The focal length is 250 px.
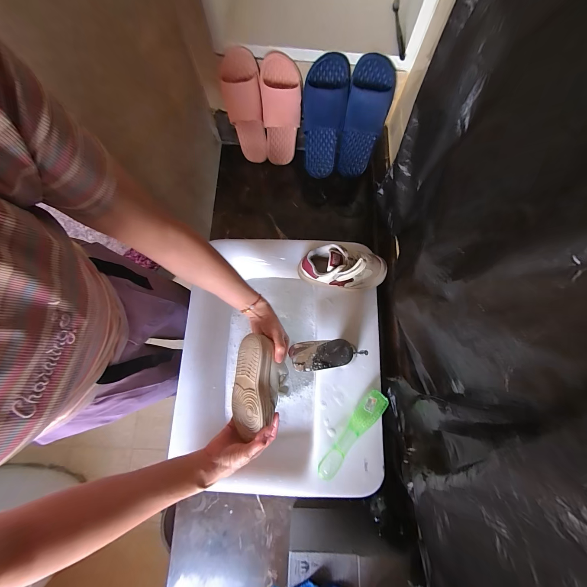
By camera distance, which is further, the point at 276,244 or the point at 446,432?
the point at 276,244

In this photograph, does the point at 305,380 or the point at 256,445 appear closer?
the point at 256,445

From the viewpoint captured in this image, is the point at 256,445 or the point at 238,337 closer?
the point at 256,445

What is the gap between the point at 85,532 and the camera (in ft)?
0.996

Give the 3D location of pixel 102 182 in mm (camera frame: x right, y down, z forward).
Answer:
(-189, -111, 249)

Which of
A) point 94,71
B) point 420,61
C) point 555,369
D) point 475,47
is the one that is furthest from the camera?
point 420,61

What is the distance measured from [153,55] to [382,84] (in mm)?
553

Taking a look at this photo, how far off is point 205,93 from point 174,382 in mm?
822

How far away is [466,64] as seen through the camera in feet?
0.939

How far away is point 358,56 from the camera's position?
55.4 cm

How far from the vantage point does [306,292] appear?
0.643m

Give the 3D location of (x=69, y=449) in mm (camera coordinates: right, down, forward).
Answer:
(-1064, 743, 1192)

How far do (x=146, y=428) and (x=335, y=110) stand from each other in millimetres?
1494

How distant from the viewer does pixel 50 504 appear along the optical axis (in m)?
0.306

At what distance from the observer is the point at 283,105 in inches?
24.52

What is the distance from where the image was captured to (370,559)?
0.431 meters

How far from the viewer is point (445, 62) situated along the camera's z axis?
308mm

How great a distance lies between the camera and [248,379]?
0.465 m

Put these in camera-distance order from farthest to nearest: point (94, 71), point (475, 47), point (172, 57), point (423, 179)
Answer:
point (172, 57)
point (94, 71)
point (423, 179)
point (475, 47)

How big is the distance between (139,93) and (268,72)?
1.007ft

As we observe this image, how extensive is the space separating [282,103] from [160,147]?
355 millimetres

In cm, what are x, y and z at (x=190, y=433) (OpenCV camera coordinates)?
(-21.6, 29.4, 52.8)

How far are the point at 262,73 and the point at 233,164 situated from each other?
242 millimetres
